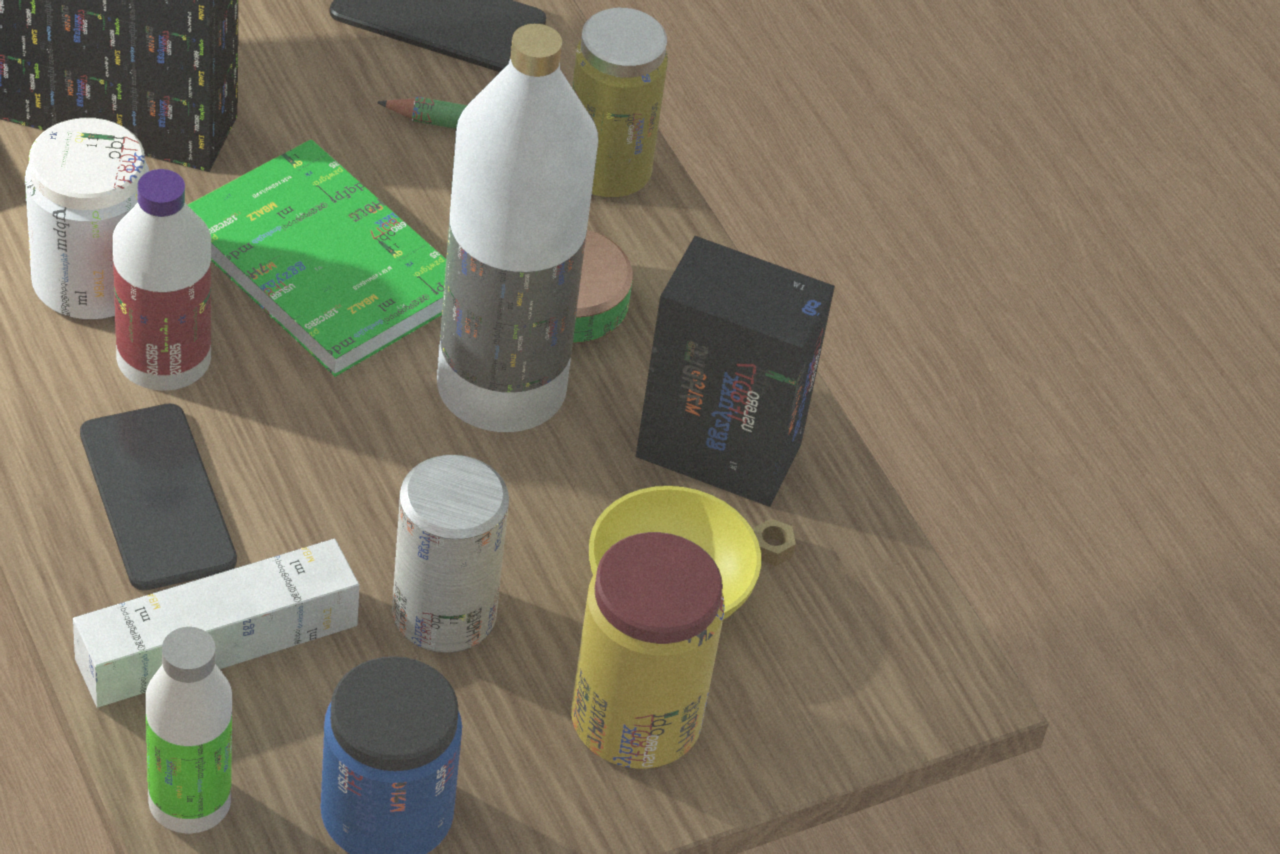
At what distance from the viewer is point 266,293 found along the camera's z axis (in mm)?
2172

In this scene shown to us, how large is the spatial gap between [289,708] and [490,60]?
60.0 centimetres

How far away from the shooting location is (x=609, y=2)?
3.77m

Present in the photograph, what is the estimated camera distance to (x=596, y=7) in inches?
148.03

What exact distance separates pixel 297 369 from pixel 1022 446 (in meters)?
1.38

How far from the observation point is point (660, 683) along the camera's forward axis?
189.6 centimetres

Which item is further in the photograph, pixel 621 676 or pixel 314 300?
pixel 314 300

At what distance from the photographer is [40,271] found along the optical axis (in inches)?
84.34

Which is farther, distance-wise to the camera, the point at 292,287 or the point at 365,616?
the point at 292,287

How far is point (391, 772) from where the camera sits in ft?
6.02

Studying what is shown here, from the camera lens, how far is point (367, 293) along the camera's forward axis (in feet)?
7.16

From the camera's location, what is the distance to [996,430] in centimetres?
338.4

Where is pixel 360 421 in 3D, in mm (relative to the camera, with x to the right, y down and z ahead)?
(-186, -4, 2130)

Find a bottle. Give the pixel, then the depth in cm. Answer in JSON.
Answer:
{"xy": [516, 241], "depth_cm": 200.0}

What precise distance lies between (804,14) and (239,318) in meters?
1.73

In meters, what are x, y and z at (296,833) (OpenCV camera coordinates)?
(-0.205, 0.243, 1.912)

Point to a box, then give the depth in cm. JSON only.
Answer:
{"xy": [732, 370], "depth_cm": 203.8}

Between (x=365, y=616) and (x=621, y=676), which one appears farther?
(x=365, y=616)

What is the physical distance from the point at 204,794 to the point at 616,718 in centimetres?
25.0
